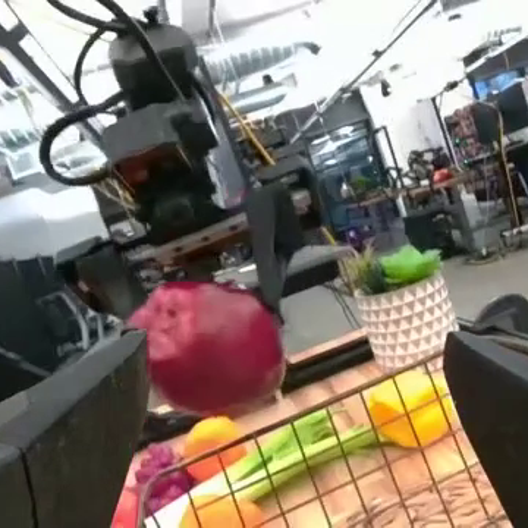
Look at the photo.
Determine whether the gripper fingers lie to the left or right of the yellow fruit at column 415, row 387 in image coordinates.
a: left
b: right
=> a
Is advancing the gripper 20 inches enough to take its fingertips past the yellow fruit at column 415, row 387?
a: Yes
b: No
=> a
